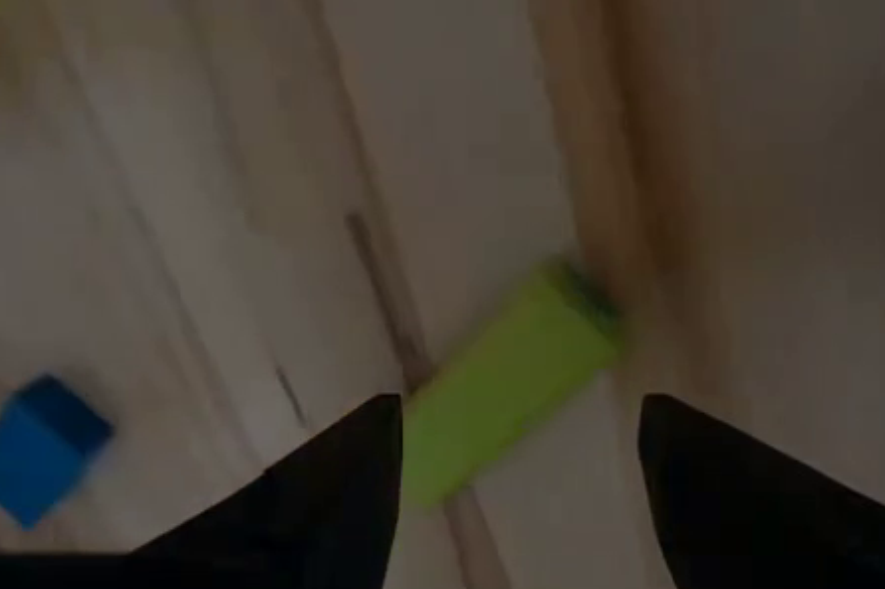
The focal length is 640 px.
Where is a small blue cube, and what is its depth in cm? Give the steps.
Location: (36, 451)
Edge pixels: (0, 415), (76, 485)
Span in the image = √((76 − 0)² + (485 − 415)²) = 103 px
Actual span ≈ 3.3 cm
Depth = focal length × actual span / span in the image = 640 × 3.3 / 103 = 20.5 cm
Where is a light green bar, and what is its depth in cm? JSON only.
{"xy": [506, 377], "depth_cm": 14.0}
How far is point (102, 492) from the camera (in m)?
0.227
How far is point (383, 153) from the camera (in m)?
0.137
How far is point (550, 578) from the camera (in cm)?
17.8
